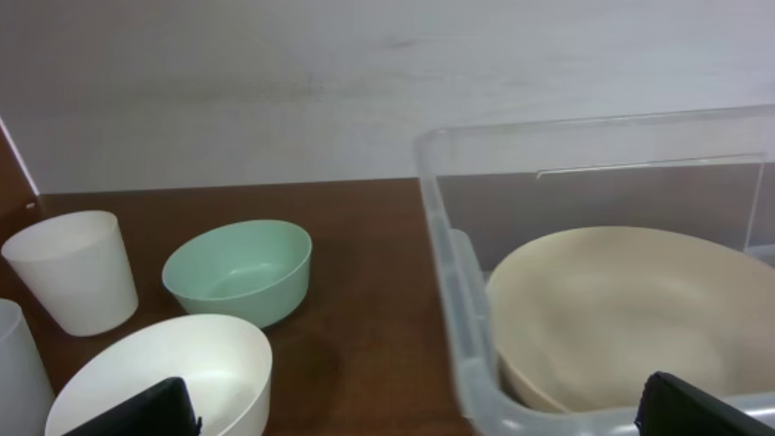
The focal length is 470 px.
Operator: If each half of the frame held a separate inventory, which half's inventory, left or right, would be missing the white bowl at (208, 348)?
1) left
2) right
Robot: 2)
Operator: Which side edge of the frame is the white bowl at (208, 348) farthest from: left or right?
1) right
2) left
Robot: 1)
